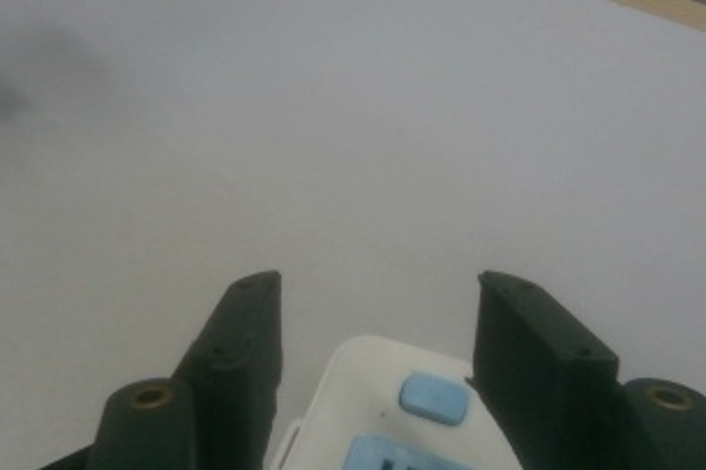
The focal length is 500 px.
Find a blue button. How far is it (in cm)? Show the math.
Location: (432, 397)
Edge pixels: (402, 387), (464, 408)
Size in pixels = sqrt((464 - 402)^2 + (408 - 387)^2) = 65 px
True size ≈ 1.7 cm
Depth = focal length * true size / size in pixels = 500 * 1.7 / 65 = 13.1 cm
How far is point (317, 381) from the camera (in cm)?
17.5
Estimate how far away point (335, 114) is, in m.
0.274
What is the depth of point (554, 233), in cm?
21.7
